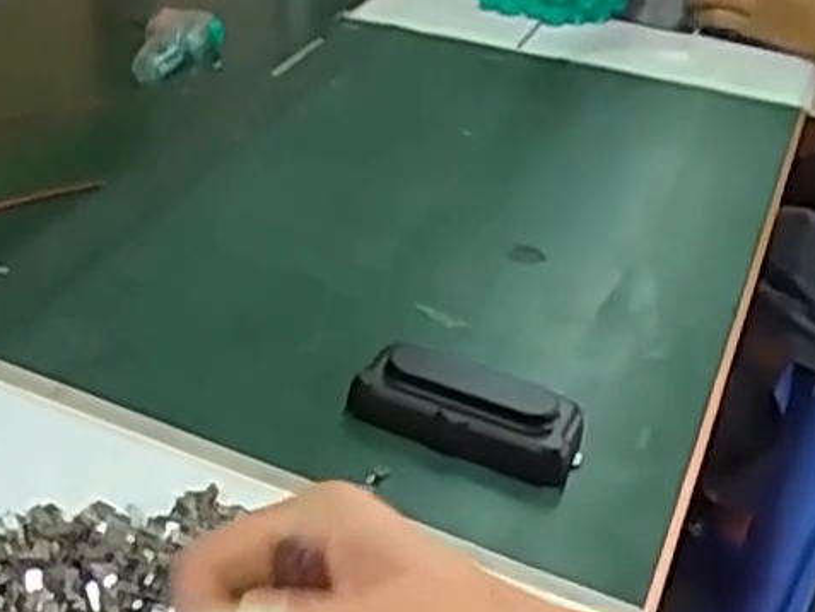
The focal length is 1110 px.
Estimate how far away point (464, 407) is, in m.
0.524
